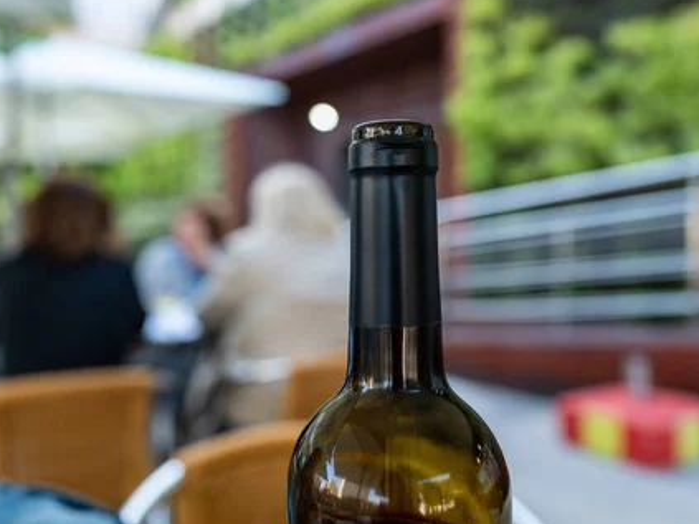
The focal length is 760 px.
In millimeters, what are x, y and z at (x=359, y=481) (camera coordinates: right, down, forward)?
(5, 122, 428)

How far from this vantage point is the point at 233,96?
185 inches

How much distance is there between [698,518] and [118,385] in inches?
91.0

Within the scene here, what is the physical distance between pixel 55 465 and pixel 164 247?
116 inches

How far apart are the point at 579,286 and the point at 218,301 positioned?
356 cm

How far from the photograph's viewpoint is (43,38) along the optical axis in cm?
437

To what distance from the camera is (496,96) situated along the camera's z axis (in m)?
6.65

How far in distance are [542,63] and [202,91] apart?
10.2 feet

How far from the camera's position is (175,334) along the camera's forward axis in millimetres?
3402

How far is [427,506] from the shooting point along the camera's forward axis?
1.43ft

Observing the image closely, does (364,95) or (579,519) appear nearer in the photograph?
(579,519)

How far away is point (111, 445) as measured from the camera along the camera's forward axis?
2.18 metres

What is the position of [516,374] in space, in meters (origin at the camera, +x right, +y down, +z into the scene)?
(1.16, 0.78, 5.36)

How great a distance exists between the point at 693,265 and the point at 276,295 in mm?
2750

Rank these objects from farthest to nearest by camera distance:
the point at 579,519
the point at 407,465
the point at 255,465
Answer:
the point at 579,519
the point at 255,465
the point at 407,465

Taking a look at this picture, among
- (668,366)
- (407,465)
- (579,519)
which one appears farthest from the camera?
(668,366)

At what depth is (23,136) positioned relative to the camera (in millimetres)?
5390

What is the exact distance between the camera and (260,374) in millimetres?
2841

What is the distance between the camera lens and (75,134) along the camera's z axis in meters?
5.71

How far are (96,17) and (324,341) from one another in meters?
10.6

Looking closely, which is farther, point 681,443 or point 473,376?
point 473,376

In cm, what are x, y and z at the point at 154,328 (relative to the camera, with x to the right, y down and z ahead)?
(-92, 31, 356)

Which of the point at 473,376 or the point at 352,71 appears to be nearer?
the point at 473,376
